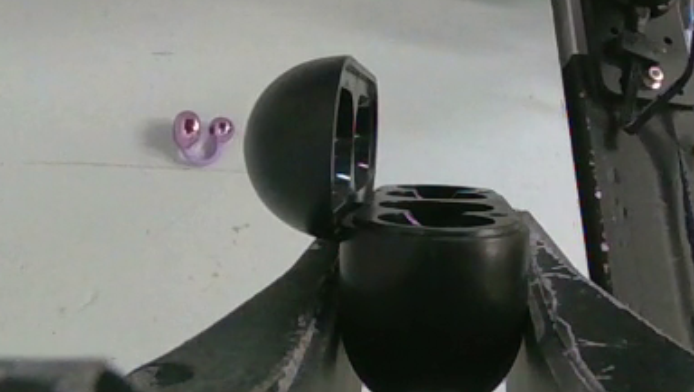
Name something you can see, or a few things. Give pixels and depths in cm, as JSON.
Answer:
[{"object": "black charging case", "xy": [427, 318], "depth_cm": 9.2}]

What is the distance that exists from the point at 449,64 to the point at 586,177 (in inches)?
4.11

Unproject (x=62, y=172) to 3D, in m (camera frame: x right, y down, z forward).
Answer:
(-0.130, -0.012, 0.380)

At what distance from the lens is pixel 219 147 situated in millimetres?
397

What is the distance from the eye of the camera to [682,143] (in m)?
0.46

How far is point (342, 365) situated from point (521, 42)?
40.1 centimetres

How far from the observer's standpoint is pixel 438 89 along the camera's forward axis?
17.46 inches

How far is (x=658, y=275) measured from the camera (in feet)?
1.36

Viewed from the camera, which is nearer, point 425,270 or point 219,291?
point 425,270

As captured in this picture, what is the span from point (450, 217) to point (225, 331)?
33mm

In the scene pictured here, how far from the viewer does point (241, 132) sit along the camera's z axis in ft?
1.33

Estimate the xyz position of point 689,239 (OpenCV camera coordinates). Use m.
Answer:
(0.197, 0.025, 0.429)

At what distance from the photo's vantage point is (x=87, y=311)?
13.99 inches

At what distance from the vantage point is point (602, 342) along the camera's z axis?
8.3 centimetres

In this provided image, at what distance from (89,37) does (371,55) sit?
5.86 inches

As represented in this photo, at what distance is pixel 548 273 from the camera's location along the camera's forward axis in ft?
0.35

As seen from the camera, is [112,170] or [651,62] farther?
[651,62]

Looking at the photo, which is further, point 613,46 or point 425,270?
point 613,46
